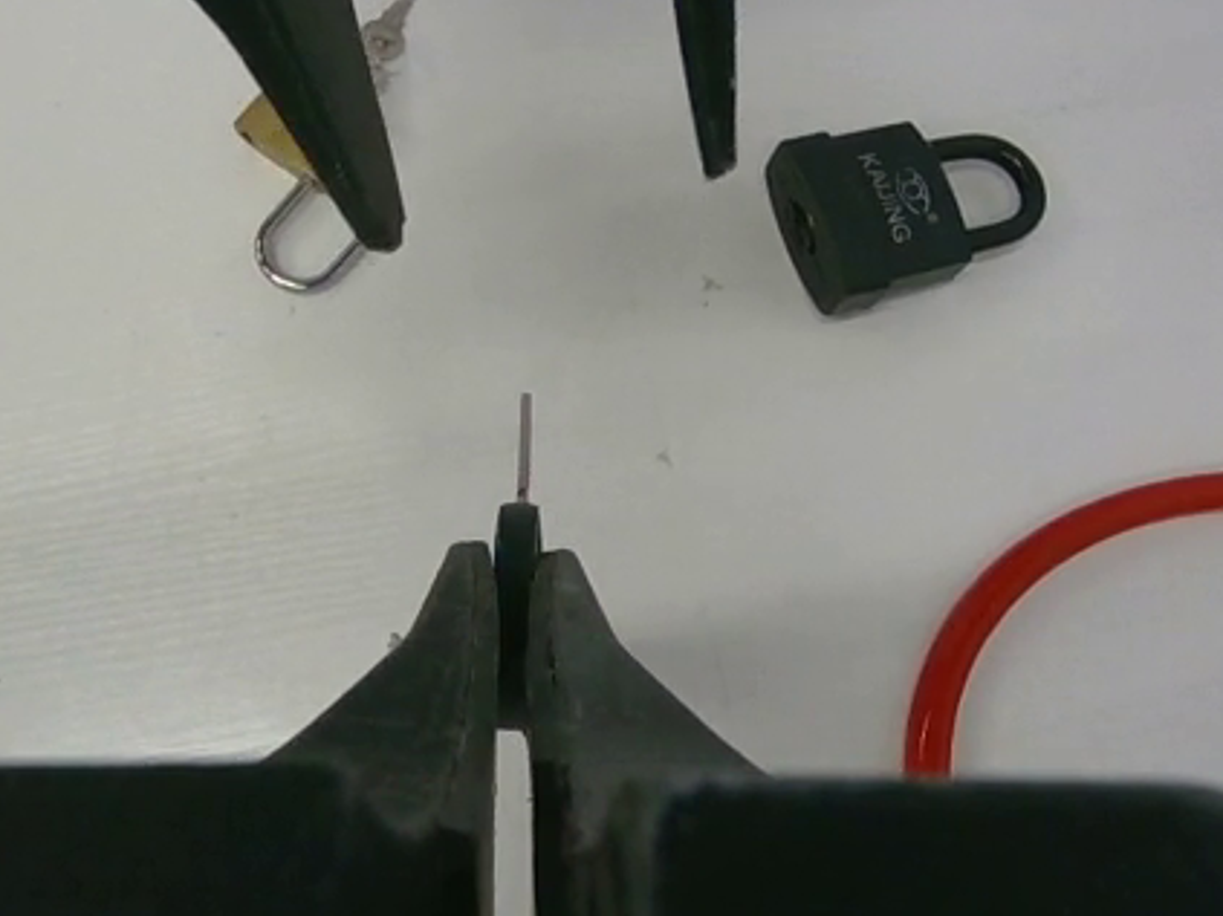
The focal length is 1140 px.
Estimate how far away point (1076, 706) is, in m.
0.333
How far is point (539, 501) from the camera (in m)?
0.342
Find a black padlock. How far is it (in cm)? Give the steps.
Pixel: (865, 200)
Endpoints: (886, 129), (937, 283)
Size in pixels = √((937 − 886)² + (283 − 129)²) = 162 px
Real size ≈ 5.3 cm
Depth = focal length × real size / size in pixels = 1140 × 5.3 / 162 = 37.3 cm
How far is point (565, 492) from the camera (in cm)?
34.3
